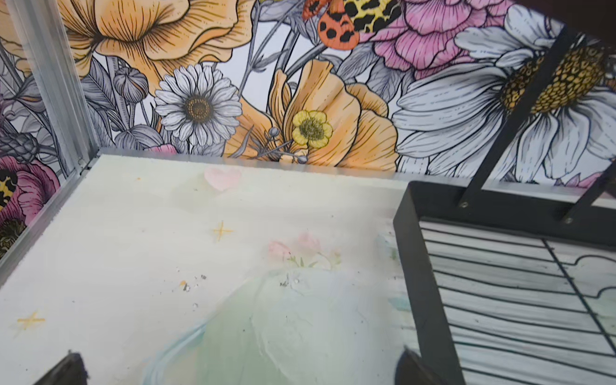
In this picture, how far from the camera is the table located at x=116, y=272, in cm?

About 28.7 cm.

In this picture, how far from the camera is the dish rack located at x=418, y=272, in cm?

About 29.5 cm.

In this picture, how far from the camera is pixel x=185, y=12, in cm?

About 36.6 cm.

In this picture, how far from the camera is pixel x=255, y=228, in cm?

About 36.5 cm.

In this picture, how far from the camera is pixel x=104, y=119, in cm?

About 43.6 cm.

